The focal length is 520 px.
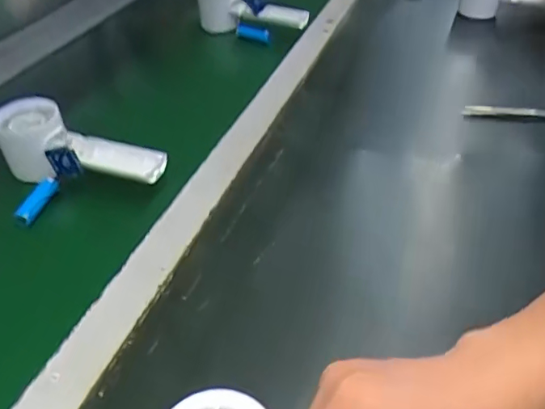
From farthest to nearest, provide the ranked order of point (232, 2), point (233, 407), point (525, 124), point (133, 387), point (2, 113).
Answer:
point (232, 2), point (525, 124), point (2, 113), point (133, 387), point (233, 407)

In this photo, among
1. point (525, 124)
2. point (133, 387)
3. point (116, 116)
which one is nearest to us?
point (133, 387)

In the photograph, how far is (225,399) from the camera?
25.0 centimetres

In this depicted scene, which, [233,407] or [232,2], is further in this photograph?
[232,2]

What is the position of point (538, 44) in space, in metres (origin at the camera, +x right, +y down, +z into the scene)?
(0.388, -0.233, 0.755)

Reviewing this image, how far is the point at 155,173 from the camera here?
0.447m

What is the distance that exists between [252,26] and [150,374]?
1.672 feet

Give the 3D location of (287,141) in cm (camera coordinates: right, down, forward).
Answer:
(1.5, -6.2, 50.7)

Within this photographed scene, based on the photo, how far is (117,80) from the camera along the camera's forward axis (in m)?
1.517

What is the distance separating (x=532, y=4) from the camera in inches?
26.76

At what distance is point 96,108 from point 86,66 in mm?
169

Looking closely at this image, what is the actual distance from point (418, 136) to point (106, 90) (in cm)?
98.7

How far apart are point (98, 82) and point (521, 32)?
3.813ft

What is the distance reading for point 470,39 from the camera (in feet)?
2.516

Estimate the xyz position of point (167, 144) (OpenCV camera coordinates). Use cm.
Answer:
(-32.0, -18.5, 160.6)

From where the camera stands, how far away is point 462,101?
88.7 cm

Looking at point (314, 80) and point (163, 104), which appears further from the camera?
point (163, 104)

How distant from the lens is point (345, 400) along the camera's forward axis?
0.690 feet

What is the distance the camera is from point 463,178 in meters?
0.450

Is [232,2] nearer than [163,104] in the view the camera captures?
Yes

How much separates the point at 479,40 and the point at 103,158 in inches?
22.79

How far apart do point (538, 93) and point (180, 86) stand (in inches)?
38.51

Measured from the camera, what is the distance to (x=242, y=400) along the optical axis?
0.818 feet
